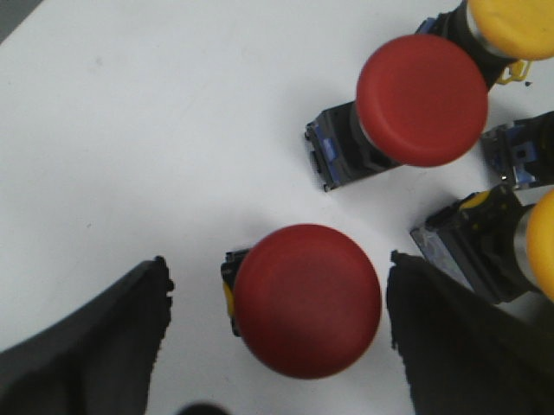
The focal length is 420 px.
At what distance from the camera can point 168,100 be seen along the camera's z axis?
0.607 feet

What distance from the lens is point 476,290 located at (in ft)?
0.536

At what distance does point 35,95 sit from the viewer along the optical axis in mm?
178

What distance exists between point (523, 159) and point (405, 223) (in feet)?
0.176

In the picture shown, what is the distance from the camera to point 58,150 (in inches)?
6.93

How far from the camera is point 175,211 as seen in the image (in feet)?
0.587

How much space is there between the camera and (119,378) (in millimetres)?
88

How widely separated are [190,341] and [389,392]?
0.283 ft

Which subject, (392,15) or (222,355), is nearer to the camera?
(222,355)

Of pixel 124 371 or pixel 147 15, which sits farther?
pixel 147 15

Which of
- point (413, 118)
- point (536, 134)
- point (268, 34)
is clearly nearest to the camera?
point (413, 118)

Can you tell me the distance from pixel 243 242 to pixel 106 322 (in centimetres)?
9.9

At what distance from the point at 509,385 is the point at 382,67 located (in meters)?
0.083

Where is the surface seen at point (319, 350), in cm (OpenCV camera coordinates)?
(1.0, 4.0, 10.5)

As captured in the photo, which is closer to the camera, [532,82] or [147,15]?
[147,15]

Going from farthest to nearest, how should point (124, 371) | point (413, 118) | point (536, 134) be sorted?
point (536, 134) > point (413, 118) > point (124, 371)

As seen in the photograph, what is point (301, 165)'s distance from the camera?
189 mm

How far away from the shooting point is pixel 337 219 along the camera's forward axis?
0.188 m

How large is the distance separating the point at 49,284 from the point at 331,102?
5.53 inches

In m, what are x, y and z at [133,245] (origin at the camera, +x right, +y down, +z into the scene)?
(-0.059, 0.024, 0.175)

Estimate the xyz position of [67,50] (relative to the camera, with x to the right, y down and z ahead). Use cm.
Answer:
(-8.9, -5.9, 18.2)

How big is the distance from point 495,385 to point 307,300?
0.152 feet

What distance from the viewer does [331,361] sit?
105mm
